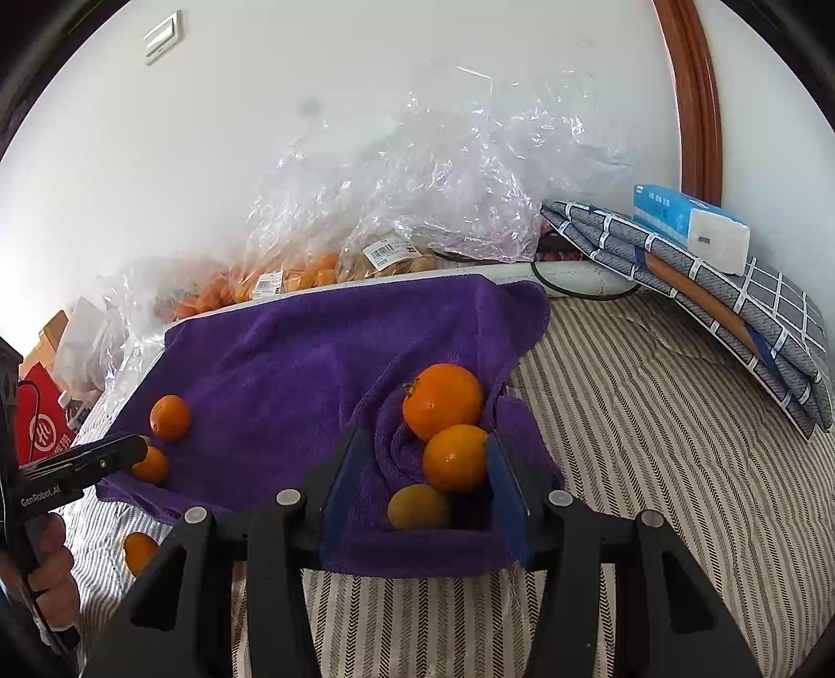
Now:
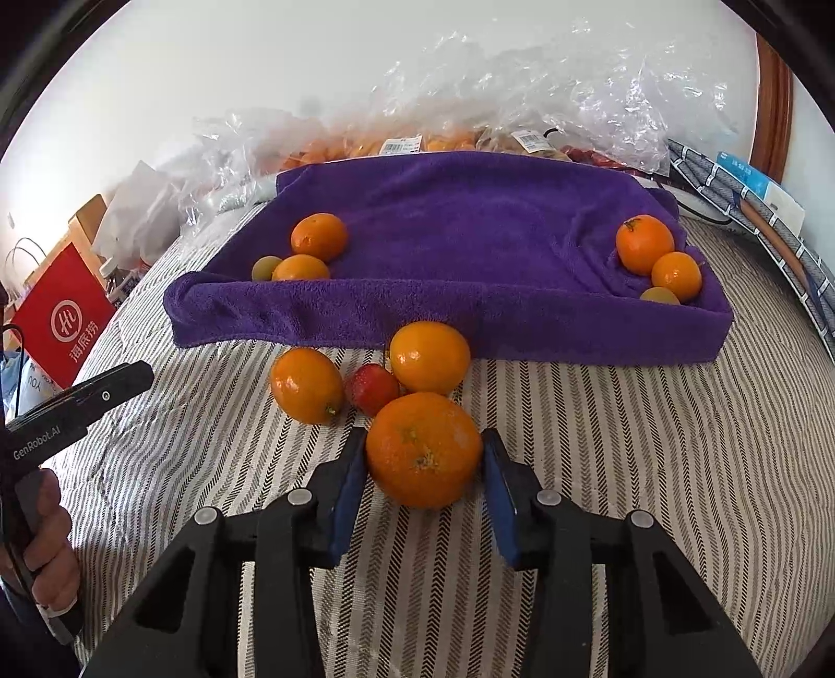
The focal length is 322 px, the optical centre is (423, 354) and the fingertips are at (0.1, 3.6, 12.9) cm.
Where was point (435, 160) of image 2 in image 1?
[271, 314]
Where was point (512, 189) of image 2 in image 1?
[342, 330]
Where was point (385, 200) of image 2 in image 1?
[234, 363]
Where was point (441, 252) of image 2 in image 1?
[249, 438]
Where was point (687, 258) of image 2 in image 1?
[472, 431]
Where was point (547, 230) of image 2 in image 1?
[342, 395]
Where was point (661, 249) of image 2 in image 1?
[447, 419]
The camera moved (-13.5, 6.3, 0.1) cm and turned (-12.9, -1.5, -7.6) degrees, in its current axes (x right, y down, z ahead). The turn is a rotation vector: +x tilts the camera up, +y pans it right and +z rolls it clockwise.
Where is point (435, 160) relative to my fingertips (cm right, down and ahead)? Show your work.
Same point in image 1: (271, 314)
Lens distortion: too large to triangulate
Depth by eye ≈ 26.1 cm
Right of the camera ≈ 1.1 cm
Down from the camera ≈ -18.1 cm
Offset = (right, down, depth) - fingertips = (1.1, -18.1, 26.1) - (0.1, 3.6, 12.9) = (1.0, -21.7, 13.2) cm
Between the fingers? no
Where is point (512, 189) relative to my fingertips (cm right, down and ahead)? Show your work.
Same point in image 1: (342, 330)
Lens distortion: too large to triangulate
Depth by eye ≈ 25.4 cm
Right of the camera ≈ 8.0 cm
Down from the camera ≈ -14.9 cm
Offset = (right, down, depth) - fingertips = (8.0, -14.9, 25.4) - (0.1, 3.6, 12.9) = (7.9, -18.5, 12.5) cm
Between the fingers? no
